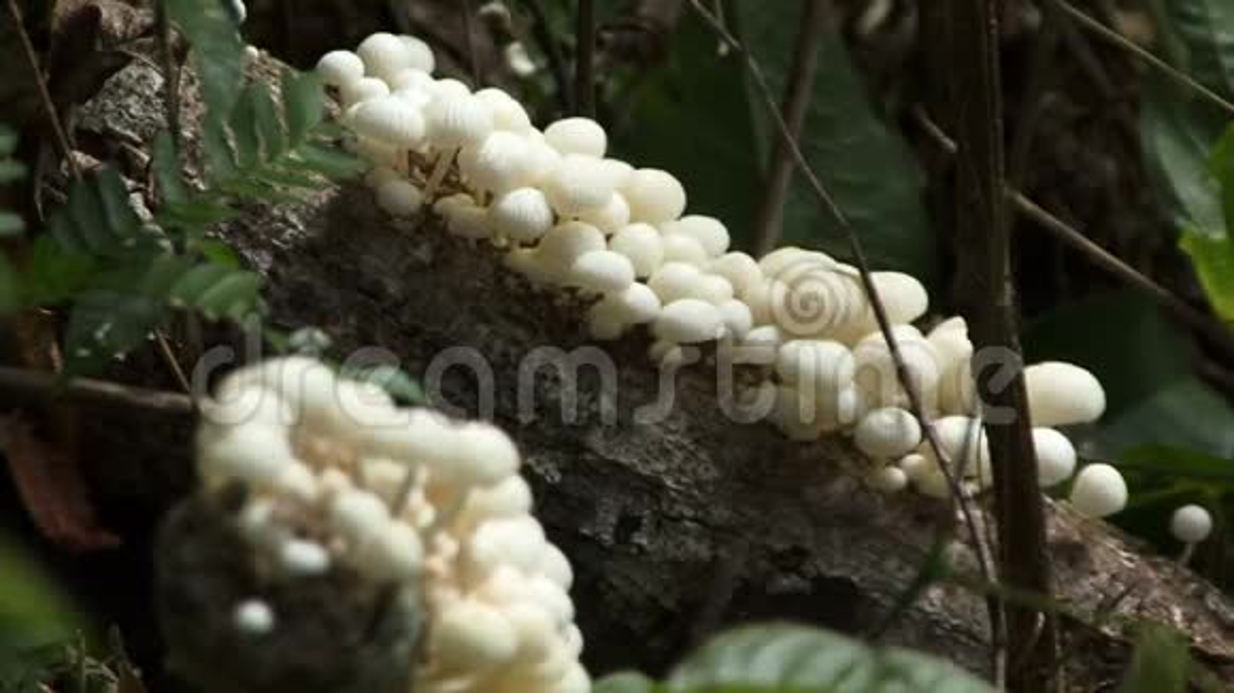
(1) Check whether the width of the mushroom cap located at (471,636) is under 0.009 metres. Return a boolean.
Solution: false
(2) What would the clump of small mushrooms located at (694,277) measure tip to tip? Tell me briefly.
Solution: Looks like 0.276 metres.
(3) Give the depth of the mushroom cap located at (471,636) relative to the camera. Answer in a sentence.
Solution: It's about 0.677 metres away.
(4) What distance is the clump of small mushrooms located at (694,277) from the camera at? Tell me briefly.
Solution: Close to 0.893 metres.
